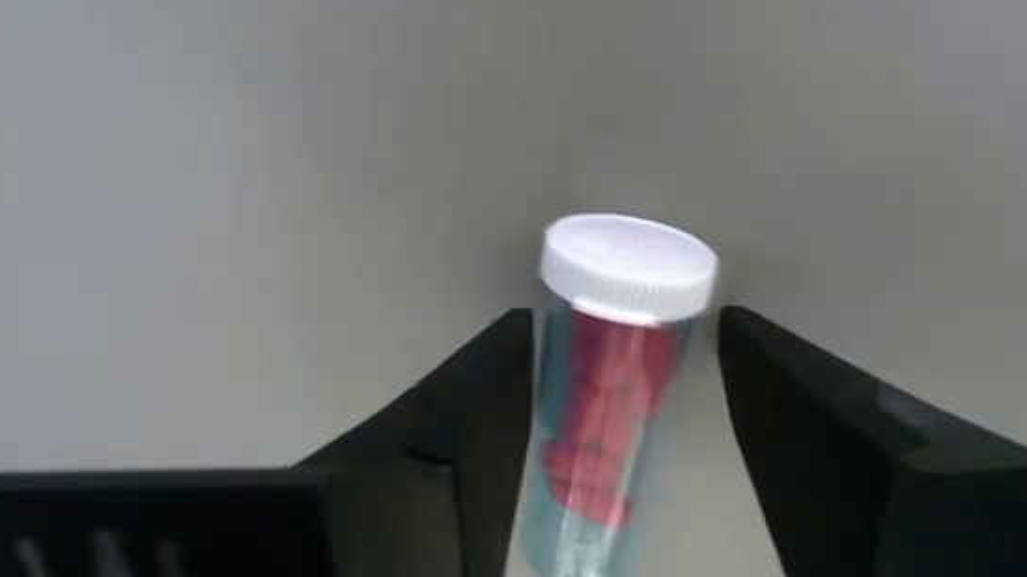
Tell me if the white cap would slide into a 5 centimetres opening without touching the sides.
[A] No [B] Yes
[B] Yes
